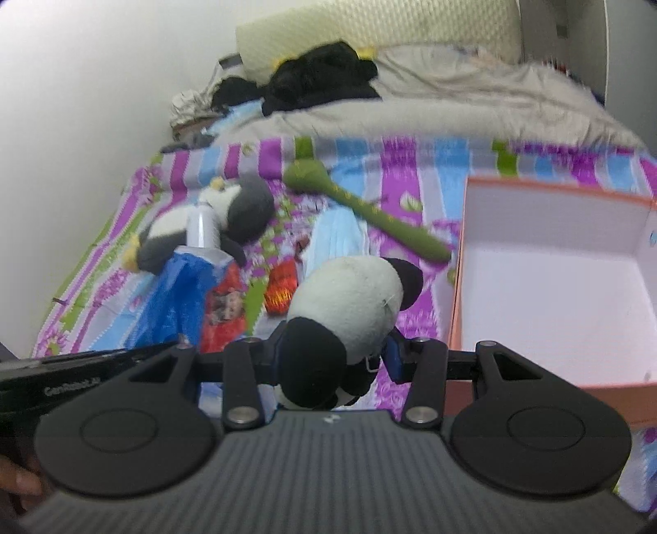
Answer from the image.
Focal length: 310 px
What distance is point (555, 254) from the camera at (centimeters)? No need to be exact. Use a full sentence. Point (555, 254) sits 39 centimeters from the camera.
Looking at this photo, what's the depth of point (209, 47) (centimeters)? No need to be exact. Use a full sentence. From where the picture was taken, point (209, 47) is about 167 centimeters away.
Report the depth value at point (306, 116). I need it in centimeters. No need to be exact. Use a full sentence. From where the picture was taken, point (306, 116) is about 82 centimeters away.
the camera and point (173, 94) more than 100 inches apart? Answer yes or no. No.
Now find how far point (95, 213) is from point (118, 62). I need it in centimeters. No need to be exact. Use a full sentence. The real-world distance between point (118, 62) and point (95, 213) is approximately 87 centimeters.
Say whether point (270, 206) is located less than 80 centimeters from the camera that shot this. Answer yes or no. Yes.
